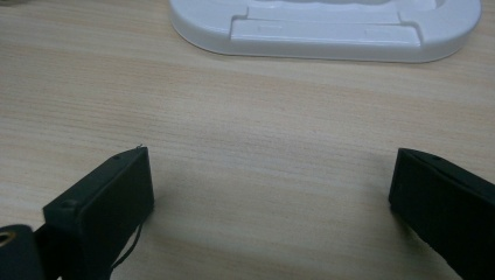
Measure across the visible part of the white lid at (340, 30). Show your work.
True size ≈ 14.7 cm
Endpoints: (178, 30), (471, 30)
Size in the image = 471 − 178 = 293 px
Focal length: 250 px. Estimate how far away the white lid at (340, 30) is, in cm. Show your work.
Distance = focal length × true size / size in the image = 250 × 14.7 / 293 = 12.5 cm
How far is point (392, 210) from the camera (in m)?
0.096
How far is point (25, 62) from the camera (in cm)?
13.2
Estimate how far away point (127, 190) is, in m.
0.070
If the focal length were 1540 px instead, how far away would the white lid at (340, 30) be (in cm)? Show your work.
Distance = focal length × true size / size in the image = 1540 × 14.7 / 293 = 77.3 cm
